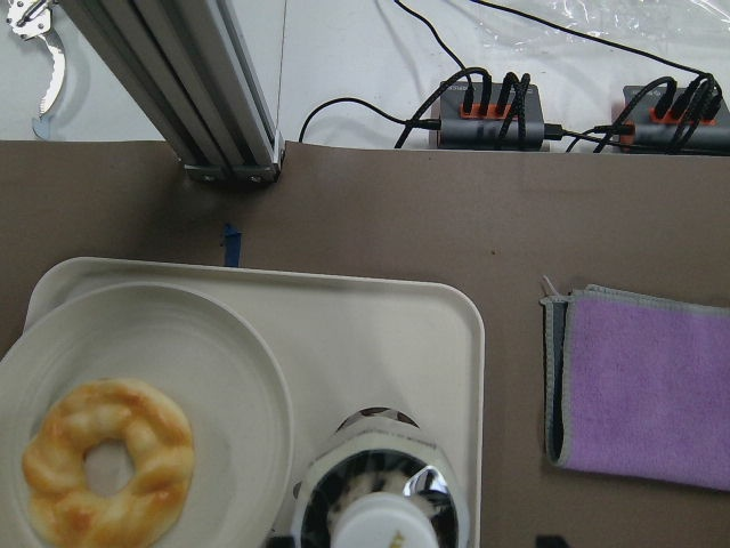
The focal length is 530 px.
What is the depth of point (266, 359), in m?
0.332
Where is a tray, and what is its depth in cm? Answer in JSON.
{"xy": [376, 331], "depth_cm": 36.1}
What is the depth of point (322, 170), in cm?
38.9
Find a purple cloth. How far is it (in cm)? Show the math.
Position in the image: (640, 388)
Edges: (635, 293), (635, 476)
Size in pixels = 476 − 293 = 183 px
Actual size ≈ 11.7 cm
Depth = focal length × actual size / size in pixels = 530 × 11.7 / 183 = 33.9 cm
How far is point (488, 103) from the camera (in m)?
0.477
